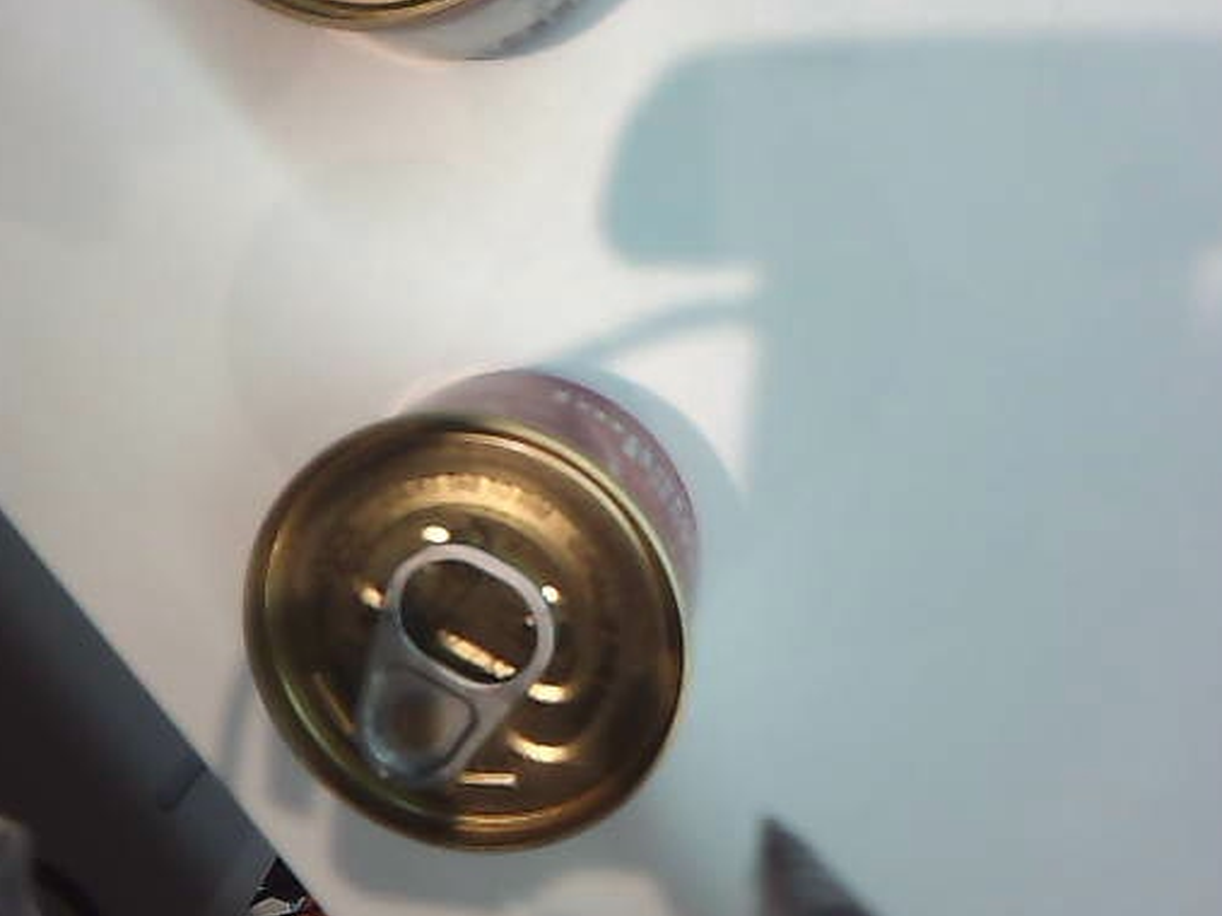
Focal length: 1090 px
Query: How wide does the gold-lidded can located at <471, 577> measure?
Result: 5.1 cm
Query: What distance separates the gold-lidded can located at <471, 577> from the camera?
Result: 12.5 cm
